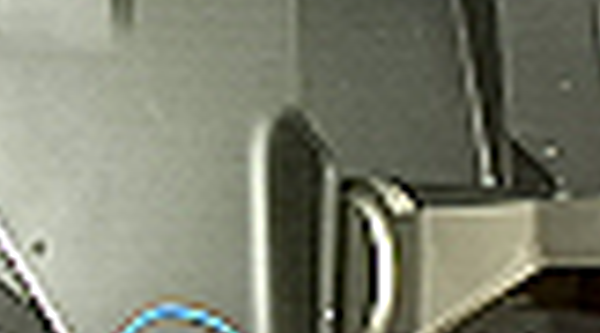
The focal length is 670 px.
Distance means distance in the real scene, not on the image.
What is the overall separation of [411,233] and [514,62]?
27.1cm

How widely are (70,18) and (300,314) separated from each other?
9.42 inches

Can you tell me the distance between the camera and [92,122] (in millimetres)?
416

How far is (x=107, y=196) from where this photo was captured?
0.406m

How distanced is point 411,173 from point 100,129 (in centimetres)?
24.8

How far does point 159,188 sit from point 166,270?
5.3cm

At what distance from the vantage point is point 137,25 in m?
0.447

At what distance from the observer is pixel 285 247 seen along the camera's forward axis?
432 mm

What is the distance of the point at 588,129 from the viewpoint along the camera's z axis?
0.599 meters

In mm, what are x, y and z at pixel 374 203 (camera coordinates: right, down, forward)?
(45, 23, 406)

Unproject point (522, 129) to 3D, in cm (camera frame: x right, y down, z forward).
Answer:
(18.5, -3.0, 56.6)

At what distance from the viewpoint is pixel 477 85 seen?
1.944ft

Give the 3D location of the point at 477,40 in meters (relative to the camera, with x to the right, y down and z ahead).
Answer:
(0.155, -0.109, 0.602)

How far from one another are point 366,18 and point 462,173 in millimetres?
153

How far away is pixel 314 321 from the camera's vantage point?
416mm

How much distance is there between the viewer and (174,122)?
0.438 m

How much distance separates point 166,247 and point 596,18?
462 millimetres

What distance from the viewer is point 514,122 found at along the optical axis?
56.4cm

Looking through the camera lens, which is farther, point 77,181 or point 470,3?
point 470,3

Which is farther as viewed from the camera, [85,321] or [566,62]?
[566,62]

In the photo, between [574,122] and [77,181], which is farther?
[574,122]
